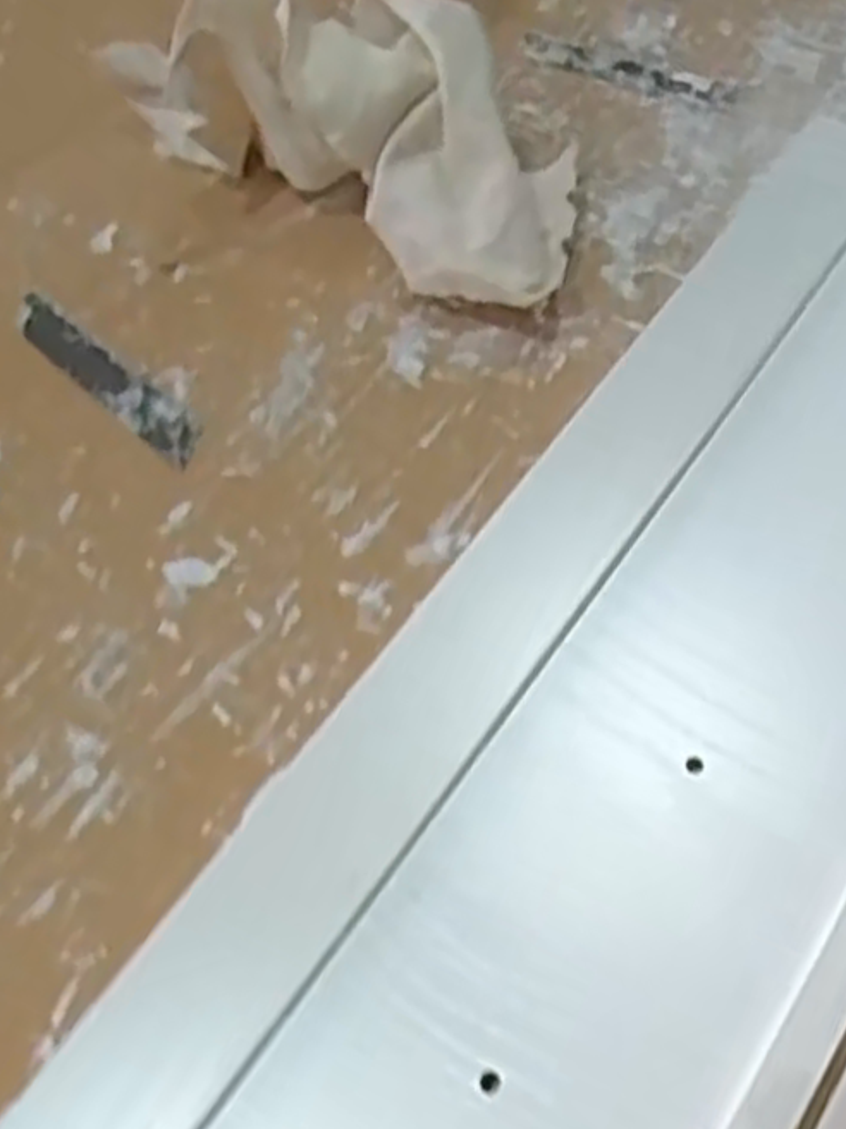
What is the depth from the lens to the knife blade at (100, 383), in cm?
40.5
